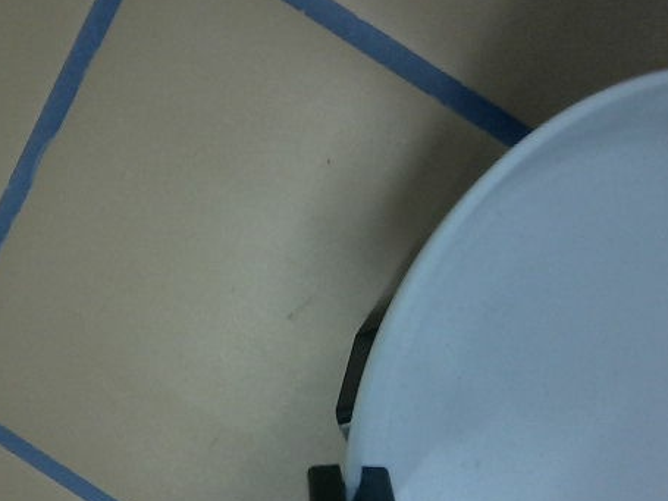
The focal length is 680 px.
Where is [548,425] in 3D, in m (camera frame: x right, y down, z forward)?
(0.063, 0.052, 0.204)

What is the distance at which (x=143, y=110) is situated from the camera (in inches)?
10.63

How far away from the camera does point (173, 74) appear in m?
0.27

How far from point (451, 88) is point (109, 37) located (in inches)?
5.29

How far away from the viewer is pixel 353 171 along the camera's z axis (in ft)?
0.87

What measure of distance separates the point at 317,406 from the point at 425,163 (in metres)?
0.11

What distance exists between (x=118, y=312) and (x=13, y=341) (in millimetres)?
53

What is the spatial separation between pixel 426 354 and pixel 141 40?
0.17 m

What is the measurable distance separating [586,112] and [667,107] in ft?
0.08

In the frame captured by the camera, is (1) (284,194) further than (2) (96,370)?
No

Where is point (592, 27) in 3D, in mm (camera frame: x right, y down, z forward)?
(91, -78, 247)

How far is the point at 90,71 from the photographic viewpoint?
26.9cm

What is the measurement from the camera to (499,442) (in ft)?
0.66

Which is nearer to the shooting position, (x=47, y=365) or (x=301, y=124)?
(x=301, y=124)

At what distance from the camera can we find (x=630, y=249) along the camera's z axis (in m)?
0.20

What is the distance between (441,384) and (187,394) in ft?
0.46

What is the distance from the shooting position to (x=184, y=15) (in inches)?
10.28

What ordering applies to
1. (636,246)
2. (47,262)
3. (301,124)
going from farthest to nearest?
(47,262) > (301,124) > (636,246)

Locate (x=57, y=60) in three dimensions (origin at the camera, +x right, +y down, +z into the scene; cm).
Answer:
(-11.1, -7.6, 27.0)

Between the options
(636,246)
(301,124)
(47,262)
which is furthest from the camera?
(47,262)

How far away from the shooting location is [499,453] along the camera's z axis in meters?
0.20

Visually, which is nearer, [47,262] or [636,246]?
[636,246]

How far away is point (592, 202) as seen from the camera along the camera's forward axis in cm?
18.8
